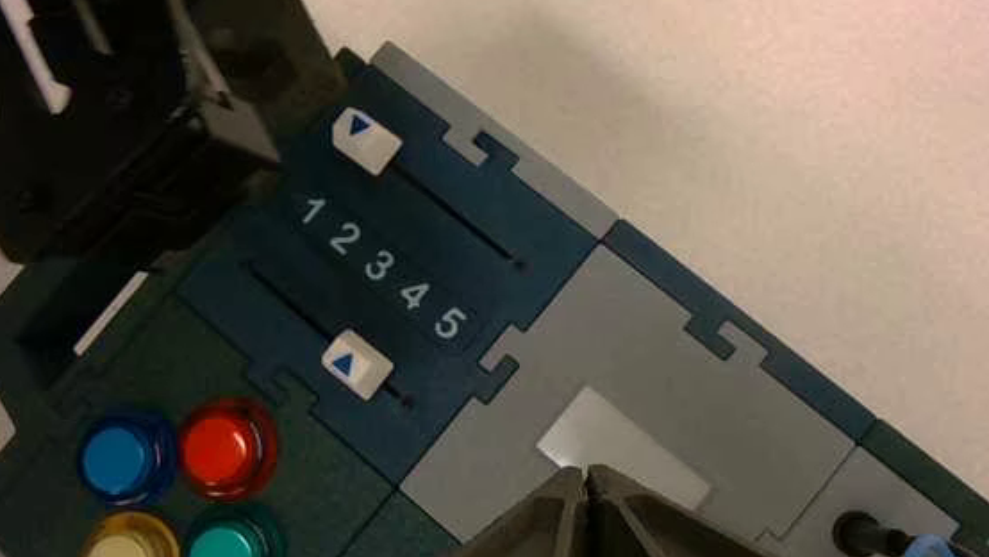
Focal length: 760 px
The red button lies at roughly 0.23 metres from the camera.
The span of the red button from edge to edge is 0.03 metres.
